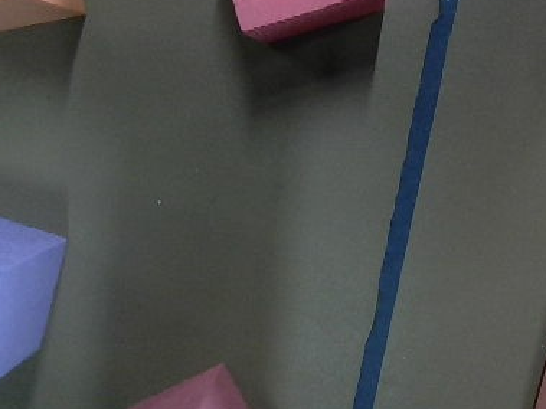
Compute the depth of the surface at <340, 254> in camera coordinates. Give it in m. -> 0.33 m.
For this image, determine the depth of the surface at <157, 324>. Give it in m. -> 0.35 m.
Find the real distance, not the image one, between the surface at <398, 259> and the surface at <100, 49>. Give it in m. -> 0.18 m.
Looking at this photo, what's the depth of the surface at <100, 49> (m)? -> 0.33 m.
